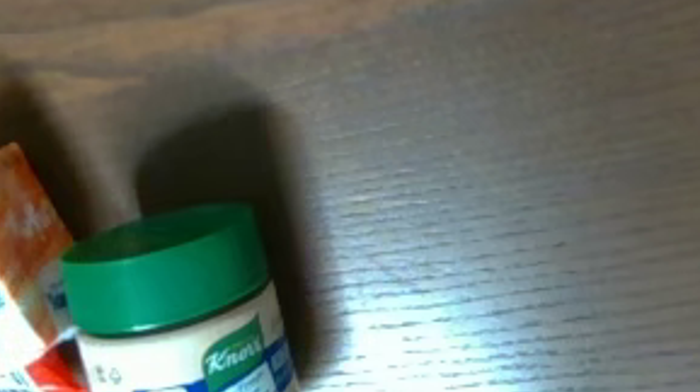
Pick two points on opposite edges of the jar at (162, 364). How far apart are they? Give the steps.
Real size ≈ 6.1 cm
Edge pixels: (91, 383), (283, 333)
Size in the image = √((283 − 91)² + (383 − 333)²) = 198 px
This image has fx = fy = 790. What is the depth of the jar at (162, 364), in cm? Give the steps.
Depth = focal length × real size / size in the image = 790 × 6.1 / 198 = 24.3 cm
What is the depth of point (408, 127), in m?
0.263
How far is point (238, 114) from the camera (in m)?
0.279
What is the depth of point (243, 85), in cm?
27.6
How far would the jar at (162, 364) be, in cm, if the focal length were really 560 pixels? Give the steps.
Depth = focal length × real size / size in the image = 560 × 6.1 / 198 = 17.3 cm
